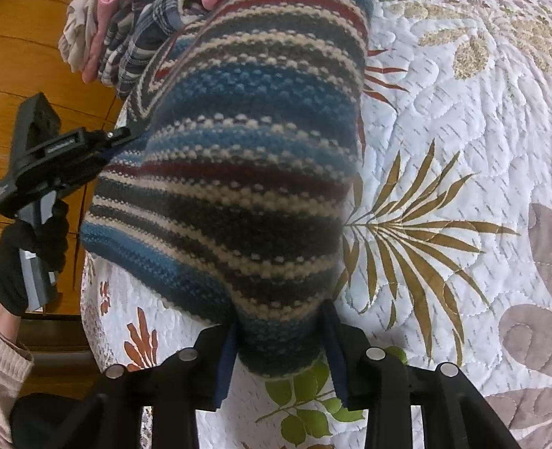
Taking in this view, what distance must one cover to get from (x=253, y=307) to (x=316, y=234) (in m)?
0.04

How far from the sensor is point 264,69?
0.274 feet

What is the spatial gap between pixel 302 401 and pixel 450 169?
0.14m

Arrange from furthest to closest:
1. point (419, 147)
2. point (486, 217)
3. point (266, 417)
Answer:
point (266, 417), point (419, 147), point (486, 217)

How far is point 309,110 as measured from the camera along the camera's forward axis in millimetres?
89

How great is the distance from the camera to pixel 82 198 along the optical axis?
1265 millimetres

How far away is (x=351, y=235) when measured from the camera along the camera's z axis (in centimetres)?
11.6

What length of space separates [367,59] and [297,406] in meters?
0.21

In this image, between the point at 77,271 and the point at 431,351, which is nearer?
the point at 431,351

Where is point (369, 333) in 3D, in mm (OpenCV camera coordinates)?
(43, 50, 103)

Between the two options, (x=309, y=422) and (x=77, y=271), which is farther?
(x=77, y=271)

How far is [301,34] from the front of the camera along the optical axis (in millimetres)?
84

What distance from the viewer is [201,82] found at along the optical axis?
0.299ft

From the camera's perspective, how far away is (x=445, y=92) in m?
0.10

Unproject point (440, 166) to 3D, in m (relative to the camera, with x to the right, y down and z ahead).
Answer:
(0.075, -0.028, 0.096)

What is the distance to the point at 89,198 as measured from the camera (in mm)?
1314

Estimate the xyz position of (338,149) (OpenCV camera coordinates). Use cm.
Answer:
(2.5, -3.1, 9.8)

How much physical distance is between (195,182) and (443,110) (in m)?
0.12

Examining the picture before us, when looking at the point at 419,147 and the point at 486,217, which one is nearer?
the point at 486,217

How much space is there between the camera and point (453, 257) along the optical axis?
87mm

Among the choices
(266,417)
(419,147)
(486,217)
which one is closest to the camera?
(486,217)

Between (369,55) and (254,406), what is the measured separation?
9.31 inches
